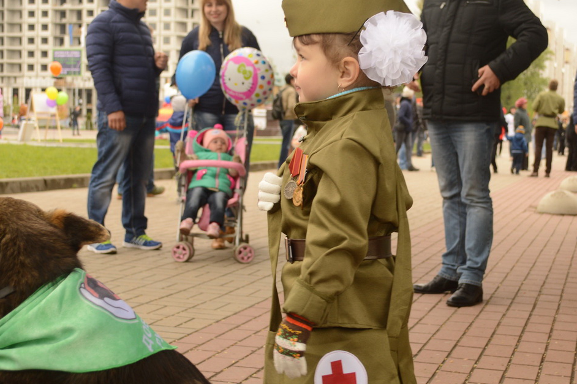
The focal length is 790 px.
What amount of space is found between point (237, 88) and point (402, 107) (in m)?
14.3

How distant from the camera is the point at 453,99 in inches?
227

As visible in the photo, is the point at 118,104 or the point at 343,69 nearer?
the point at 343,69

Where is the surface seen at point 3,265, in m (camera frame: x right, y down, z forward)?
(-0.77, 0.20, 2.16)

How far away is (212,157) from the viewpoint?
25.2ft

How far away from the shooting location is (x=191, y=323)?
5.16 metres

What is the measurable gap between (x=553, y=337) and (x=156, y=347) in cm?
340

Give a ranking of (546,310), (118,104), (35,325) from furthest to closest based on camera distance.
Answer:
1. (118,104)
2. (546,310)
3. (35,325)

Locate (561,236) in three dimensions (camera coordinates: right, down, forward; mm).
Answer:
(3364, 546, 9688)

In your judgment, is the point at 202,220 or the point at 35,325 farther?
the point at 202,220

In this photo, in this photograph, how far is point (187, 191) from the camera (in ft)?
25.3

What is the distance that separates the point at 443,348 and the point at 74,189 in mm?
10713

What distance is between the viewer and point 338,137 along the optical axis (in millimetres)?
2249

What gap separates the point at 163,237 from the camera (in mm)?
8961

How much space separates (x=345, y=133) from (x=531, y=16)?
390 cm

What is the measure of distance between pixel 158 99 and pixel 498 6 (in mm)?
3871

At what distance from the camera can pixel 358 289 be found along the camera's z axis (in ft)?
7.57

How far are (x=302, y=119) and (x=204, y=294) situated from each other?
3887mm

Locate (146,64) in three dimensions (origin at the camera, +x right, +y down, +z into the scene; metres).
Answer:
(-1.40, -1.26, 7.86)

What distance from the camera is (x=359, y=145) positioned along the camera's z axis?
2.23 metres

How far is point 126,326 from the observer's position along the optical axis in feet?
7.23

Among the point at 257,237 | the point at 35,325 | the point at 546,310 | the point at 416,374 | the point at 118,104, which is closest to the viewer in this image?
the point at 35,325
